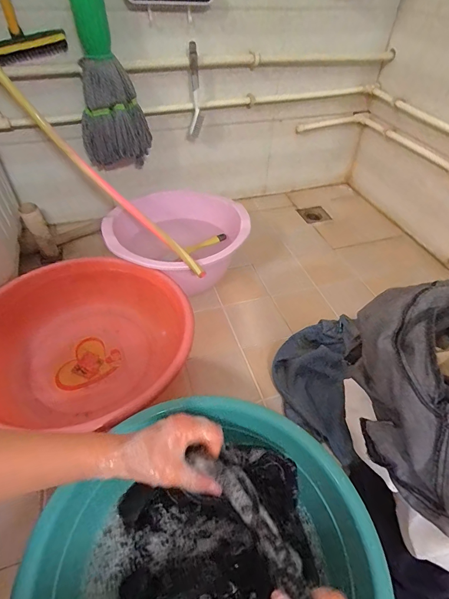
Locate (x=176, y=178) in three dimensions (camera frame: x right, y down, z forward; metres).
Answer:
(-0.176, -0.441, 1.231)

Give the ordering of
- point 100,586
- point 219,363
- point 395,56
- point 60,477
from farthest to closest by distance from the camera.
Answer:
point 395,56
point 219,363
point 100,586
point 60,477

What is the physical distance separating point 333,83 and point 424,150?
39.4 cm

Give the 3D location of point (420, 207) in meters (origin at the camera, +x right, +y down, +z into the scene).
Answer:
(0.668, -0.314, 1.148)

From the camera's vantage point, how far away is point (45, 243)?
1048 millimetres

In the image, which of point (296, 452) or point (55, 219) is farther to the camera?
point (55, 219)

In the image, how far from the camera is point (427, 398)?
0.398 m

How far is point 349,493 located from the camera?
0.469 meters

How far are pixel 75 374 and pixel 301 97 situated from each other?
3.776 feet

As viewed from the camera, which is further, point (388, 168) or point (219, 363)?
point (388, 168)

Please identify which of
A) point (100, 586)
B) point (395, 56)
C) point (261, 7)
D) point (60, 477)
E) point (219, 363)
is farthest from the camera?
point (395, 56)

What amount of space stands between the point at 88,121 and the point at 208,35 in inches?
17.86

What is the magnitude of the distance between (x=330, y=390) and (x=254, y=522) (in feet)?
1.544

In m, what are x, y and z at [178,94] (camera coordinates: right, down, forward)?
(-0.139, -0.622, 1.023)

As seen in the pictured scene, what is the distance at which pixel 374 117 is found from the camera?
4.040 ft

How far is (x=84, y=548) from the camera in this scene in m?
0.467

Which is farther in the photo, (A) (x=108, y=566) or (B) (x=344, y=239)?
(B) (x=344, y=239)

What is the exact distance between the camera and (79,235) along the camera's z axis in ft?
3.718

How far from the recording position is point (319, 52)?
114.3cm

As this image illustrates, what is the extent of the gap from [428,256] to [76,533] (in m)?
1.180

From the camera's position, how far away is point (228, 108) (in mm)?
1118

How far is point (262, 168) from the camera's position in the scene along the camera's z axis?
1313 mm

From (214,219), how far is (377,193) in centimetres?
71.6
